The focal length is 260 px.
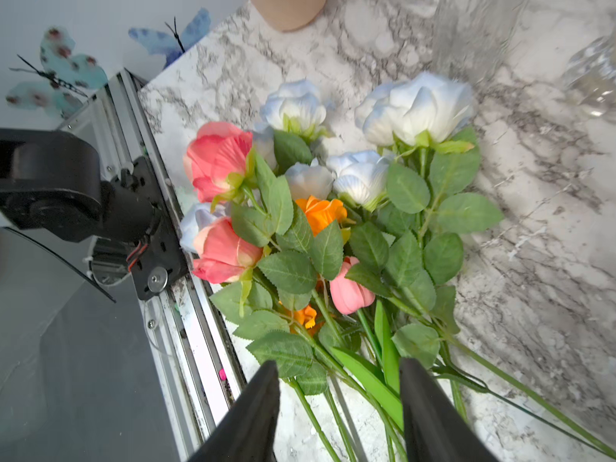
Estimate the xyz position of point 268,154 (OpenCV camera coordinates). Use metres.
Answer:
(-0.042, -0.081, 0.298)

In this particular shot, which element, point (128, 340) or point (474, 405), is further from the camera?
point (128, 340)

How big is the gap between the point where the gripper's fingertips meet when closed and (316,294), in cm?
13.8

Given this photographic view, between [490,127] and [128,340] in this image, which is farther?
[128,340]

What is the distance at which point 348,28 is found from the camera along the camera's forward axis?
36.3cm

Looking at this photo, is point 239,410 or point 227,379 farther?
point 227,379

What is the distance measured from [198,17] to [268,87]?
0.259 meters

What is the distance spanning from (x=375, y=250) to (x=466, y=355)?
120mm

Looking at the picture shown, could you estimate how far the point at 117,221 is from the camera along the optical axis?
1.072 ft

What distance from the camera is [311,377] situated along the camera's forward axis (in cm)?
23.5

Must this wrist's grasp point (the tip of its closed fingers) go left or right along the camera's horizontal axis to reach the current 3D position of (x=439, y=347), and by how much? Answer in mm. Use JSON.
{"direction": "right", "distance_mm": 105}

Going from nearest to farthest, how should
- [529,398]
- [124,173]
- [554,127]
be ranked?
[529,398] < [554,127] < [124,173]

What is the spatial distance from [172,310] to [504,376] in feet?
1.184

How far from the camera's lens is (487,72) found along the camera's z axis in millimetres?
255

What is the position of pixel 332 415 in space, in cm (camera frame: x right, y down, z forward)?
(2.6, 16.8, 25.2)

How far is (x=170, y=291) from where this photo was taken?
35.9cm

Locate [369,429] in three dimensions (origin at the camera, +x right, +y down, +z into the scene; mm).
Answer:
(58, 173, 238)

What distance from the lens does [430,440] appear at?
0.069 m

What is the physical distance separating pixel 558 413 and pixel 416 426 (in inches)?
7.72

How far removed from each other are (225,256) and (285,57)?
12.22 inches

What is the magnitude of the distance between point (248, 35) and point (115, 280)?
1.309 feet

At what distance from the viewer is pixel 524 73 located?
0.862 feet

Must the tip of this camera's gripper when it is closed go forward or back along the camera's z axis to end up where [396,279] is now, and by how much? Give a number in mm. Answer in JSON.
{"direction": "forward", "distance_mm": 140}

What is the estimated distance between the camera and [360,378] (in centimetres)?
19.9

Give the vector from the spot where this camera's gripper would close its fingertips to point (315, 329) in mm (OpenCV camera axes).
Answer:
(-2, 35, 146)

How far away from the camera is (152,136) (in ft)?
1.474

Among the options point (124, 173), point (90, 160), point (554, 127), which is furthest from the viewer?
point (124, 173)
